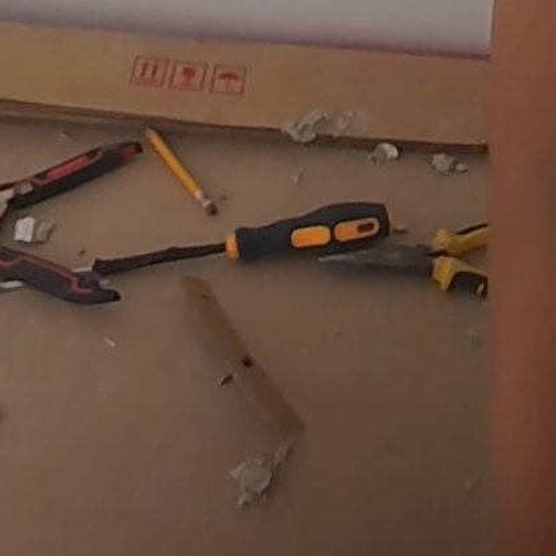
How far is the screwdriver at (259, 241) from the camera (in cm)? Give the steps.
Opposite edges: (97, 274), (388, 215)
Real span parallel to the image plane ≈ 19.6 cm
Span in pixels = √((388 - 97)² + (274 - 215)²) = 297 px
Focal length ≈ 750 px
Depth = focal length · real span / span in pixels = 750 · 19.6 / 297 = 49.5 cm
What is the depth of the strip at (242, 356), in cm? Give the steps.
Opposite edges: (182, 277), (292, 436)
Real span parallel to the image plane ≈ 11.7 cm
Span in pixels = √((292 - 182)² + (436 - 277)²) = 193 px
Depth = focal length · real span / span in pixels = 750 · 11.7 / 193 = 45.5 cm
